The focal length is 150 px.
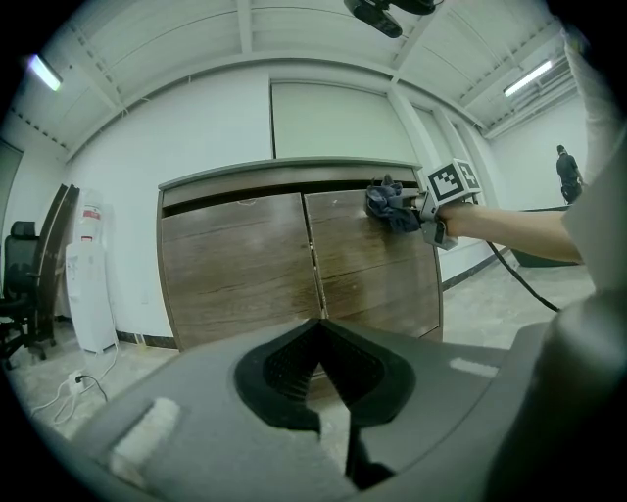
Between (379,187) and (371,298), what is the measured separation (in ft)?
0.921

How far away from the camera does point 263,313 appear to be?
29.6cm

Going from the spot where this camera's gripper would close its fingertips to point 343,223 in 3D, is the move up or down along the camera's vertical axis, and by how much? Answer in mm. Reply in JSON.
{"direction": "up", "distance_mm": 114}

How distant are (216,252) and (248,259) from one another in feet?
0.249

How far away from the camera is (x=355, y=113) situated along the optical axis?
1.216 metres

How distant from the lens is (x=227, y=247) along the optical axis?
293 millimetres

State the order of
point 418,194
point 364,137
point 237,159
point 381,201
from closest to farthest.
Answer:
point 418,194
point 381,201
point 237,159
point 364,137

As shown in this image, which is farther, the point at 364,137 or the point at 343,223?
the point at 364,137

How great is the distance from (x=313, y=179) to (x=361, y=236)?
0.180 m

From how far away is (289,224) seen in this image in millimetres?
321

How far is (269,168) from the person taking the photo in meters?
0.320

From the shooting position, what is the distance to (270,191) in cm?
32.3

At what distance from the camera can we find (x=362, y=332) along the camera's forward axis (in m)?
0.081

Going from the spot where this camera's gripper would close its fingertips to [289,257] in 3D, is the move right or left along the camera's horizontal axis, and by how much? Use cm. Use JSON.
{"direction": "left", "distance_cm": 6.4}

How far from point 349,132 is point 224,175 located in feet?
4.572

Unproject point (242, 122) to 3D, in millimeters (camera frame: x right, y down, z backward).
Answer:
(-554, -962, -848)

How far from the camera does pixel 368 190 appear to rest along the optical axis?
1.156 ft

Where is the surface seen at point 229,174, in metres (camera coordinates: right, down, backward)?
(-0.205, -0.179, -0.303)

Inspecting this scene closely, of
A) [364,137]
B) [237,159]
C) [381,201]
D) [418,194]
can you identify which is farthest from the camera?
[364,137]

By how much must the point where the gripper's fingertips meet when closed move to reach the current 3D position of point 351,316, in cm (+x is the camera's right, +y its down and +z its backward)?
(7.6, 10.7, -21.6)

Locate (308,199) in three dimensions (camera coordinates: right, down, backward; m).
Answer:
(-0.017, -0.114, -0.332)

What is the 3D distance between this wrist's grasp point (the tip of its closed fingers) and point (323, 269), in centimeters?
21.6

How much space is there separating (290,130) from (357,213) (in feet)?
4.135

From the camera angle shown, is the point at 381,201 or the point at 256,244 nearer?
the point at 256,244

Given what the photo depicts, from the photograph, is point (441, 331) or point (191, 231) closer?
point (191, 231)

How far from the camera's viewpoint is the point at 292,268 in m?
0.315

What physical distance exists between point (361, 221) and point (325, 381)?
416 millimetres
